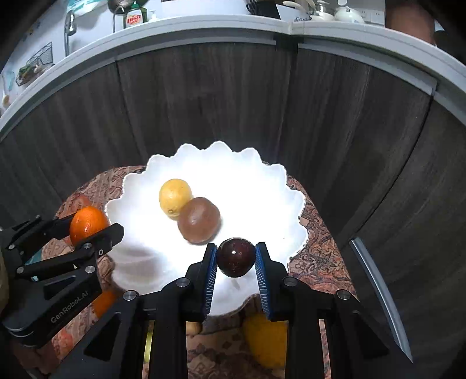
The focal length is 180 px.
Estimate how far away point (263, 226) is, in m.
0.27
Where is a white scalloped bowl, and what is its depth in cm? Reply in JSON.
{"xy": [259, 208], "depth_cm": 28.2}
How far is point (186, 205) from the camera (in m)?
0.25
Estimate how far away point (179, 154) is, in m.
0.31
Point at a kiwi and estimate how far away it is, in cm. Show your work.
Location: (199, 216)
Edges: (184, 237), (213, 203)
Size in the image = √((213 − 184)² + (237 − 203)²) = 45 px
True size ≈ 6.3 cm
Depth = focal length × true size / size in the image = 180 × 6.3 / 45 = 25.2 cm
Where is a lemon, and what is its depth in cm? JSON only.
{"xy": [175, 194], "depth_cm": 25.4}
